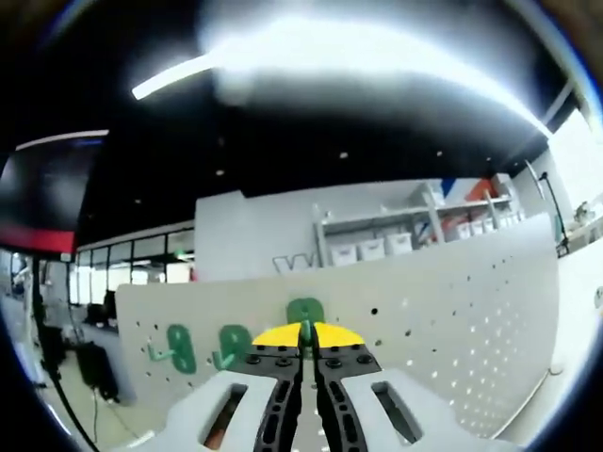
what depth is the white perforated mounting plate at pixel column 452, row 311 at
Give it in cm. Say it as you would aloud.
thirteen centimetres

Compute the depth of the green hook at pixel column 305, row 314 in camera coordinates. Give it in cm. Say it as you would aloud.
twelve centimetres

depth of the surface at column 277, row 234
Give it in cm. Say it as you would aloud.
two hundred seventy centimetres

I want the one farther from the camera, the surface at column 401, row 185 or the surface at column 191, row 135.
the surface at column 401, row 185

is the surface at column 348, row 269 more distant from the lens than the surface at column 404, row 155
no

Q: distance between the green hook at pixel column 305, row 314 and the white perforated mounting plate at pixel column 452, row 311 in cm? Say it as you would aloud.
thirteen centimetres

